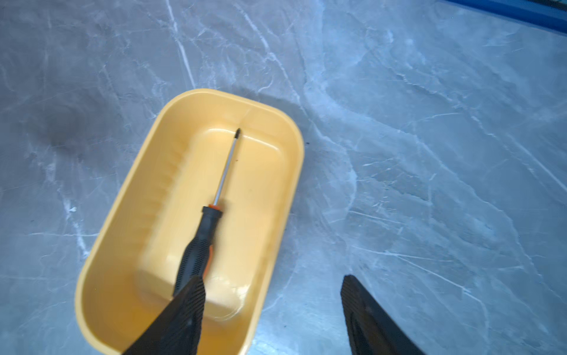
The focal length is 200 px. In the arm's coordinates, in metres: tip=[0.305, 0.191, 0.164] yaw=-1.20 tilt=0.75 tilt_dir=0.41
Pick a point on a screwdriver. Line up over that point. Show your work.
Screwdriver: pixel (198, 254)
Where the gripper would land: (280, 254)
Error right in the picture ≈ -0.089 m
Error up in the picture ≈ 0.002 m
Picture right, in the arm's axes = (cos(yaw), sin(yaw)) = (cos(-1.20), sin(-1.20)) = (0.362, -0.932)
Picture up, in the arm's axes = (-sin(yaw), cos(yaw)) = (0.932, 0.362)
Move = error right × picture right + error up × picture up = -0.089 × (0.362, -0.932) + 0.002 × (0.932, 0.362) = (-0.030, 0.084) m
Target = tip + move = (0.305, 0.191) + (-0.030, 0.084) = (0.275, 0.275) m
Length of the move = √((-0.030)² + 0.084²) = 0.089 m
Already lined up (within 0.02 m)? 0.089 ≥ 0.02, so no
